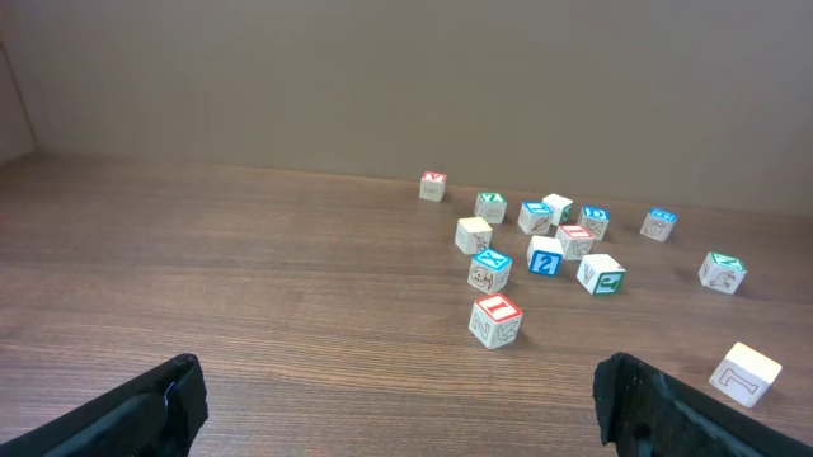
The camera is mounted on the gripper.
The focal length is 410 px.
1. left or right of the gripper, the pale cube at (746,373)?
right
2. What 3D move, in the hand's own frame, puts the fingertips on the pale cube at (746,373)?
256 millimeters right, 160 millimeters down, 158 millimeters forward
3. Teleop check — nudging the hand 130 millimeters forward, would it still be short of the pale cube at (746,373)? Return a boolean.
true
